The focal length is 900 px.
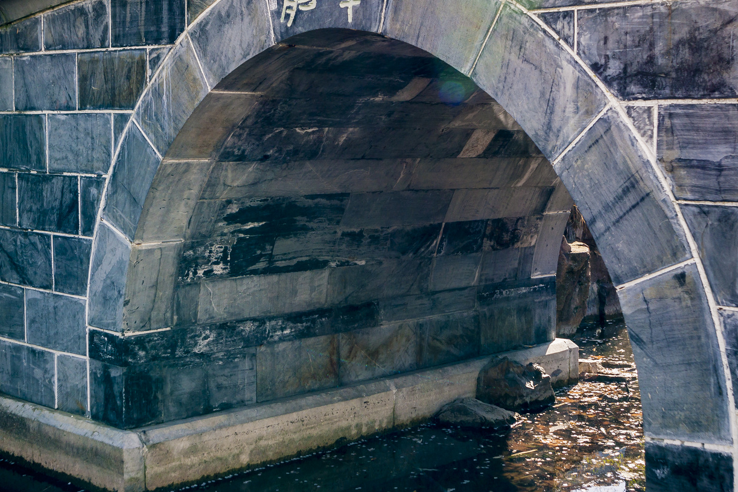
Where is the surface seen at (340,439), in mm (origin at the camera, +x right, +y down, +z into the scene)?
(-198, 1361, 6334)

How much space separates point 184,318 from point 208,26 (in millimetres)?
1872

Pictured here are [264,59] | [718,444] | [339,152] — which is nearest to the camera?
[718,444]

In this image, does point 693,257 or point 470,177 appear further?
point 470,177

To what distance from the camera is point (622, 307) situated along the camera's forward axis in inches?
131

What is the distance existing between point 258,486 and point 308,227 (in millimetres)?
1696

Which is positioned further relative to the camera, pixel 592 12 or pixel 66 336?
pixel 66 336

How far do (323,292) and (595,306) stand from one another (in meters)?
6.01

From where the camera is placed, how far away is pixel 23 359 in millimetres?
6162

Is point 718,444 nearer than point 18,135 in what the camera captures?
Yes

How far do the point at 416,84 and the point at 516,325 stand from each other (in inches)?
117

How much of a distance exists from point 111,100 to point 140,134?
14.0 inches

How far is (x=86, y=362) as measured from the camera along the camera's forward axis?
18.6 feet

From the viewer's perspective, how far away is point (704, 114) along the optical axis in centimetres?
307

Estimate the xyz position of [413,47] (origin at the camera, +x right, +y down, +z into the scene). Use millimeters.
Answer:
(234, -1055, 4750)

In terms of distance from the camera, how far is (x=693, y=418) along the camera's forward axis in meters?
3.16

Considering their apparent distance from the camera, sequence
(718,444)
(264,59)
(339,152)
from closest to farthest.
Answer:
(718,444) < (264,59) < (339,152)

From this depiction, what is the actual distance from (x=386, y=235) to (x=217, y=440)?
187 cm

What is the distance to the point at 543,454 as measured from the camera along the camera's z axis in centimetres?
615

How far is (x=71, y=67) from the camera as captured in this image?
5.68m

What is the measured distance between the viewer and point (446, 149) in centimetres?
634

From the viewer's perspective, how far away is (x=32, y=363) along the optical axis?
6097mm

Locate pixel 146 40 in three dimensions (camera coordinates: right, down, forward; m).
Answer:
(-1.28, -1.19, 5.20)
